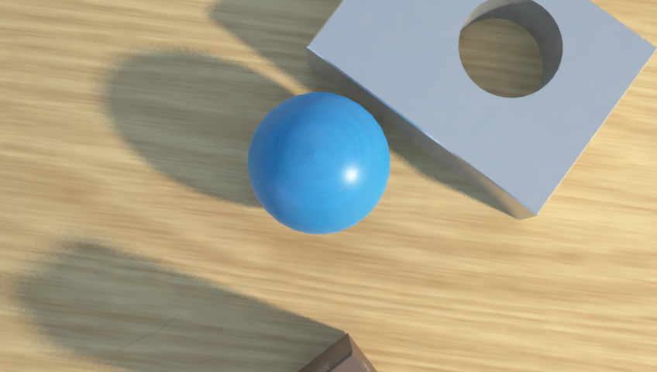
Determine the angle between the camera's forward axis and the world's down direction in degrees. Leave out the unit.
5
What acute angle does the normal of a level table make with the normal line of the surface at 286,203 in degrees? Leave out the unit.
50
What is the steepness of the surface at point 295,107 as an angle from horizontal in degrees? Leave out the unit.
49
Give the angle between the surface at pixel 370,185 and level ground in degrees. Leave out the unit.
52
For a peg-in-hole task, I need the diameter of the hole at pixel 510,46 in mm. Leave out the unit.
32
